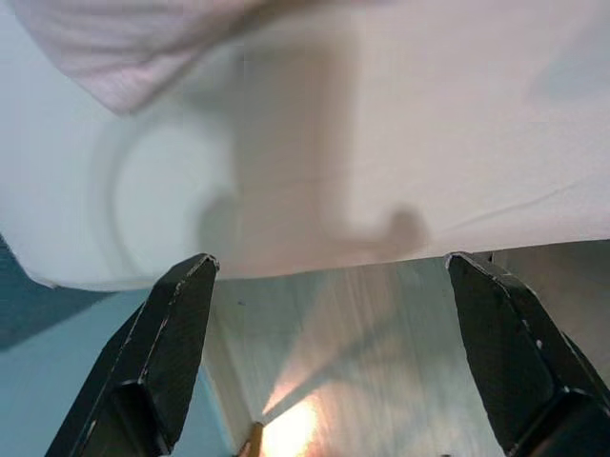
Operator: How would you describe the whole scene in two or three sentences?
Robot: A white, cloth-covered surface that looks like a mattress fills the upper part of the view, with a piece of pinkish fabric lying at its top left. Below it is a pale, glossy floor with a bright patch of light, and a bluish area lies to the left. Two dark gripper fingers come in from the bottom corners, and soft shadows fall across the white cloth.
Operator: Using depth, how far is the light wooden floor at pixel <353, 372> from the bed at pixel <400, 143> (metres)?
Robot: I get 0.637 m.
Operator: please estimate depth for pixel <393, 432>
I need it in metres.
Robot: I'd say 0.727 m.
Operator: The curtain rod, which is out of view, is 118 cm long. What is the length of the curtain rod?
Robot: 118 cm
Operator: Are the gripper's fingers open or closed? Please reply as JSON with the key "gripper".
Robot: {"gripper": "open"}
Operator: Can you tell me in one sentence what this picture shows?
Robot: A gripper's two black fingers reach toward the edge of a pale, cloth-covered surface that looks like a bed, with a shiny floor beyond it.
